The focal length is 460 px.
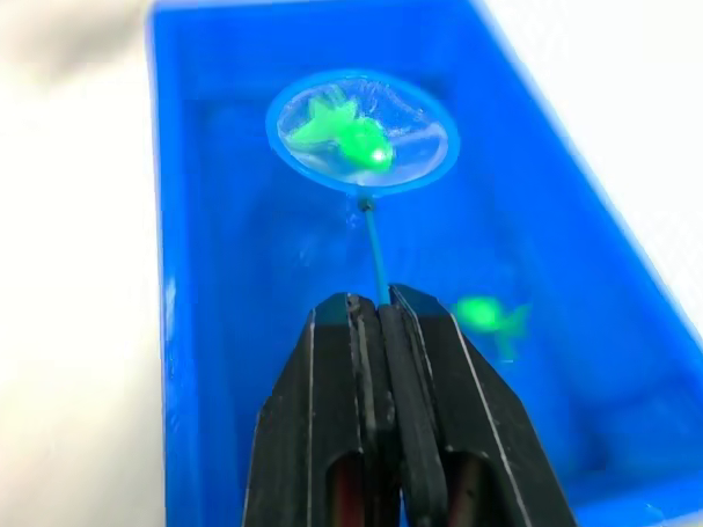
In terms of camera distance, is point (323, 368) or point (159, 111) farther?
point (159, 111)

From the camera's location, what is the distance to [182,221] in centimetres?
16.7

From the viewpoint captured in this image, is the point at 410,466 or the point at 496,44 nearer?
the point at 410,466

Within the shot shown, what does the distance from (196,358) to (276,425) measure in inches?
3.67

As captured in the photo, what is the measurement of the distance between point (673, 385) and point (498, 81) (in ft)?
0.528

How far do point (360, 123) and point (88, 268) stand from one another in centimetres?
15.6

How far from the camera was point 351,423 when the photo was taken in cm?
5.7

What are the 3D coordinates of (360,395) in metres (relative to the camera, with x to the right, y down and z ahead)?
(0.001, 0.018, 0.062)

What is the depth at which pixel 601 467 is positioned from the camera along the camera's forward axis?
18.3 centimetres

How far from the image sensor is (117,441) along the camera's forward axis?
188 mm

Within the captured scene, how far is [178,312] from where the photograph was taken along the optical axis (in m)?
0.144

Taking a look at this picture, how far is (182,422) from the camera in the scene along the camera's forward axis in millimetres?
127

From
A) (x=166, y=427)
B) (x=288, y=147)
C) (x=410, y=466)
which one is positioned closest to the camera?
(x=410, y=466)

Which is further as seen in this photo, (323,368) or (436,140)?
(436,140)

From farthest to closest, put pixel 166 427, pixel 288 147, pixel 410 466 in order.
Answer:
1. pixel 288 147
2. pixel 166 427
3. pixel 410 466

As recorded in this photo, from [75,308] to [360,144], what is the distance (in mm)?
158

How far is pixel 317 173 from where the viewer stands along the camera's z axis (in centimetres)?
17.2

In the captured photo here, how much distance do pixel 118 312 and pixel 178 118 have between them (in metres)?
0.097

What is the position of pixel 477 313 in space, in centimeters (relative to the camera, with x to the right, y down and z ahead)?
(5.9, 2.3, 21.2)

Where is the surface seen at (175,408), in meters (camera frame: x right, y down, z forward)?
(-0.050, 0.041, 0.128)

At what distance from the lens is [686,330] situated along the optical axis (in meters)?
0.160

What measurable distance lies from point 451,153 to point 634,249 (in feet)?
0.261

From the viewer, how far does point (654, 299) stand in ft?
0.551
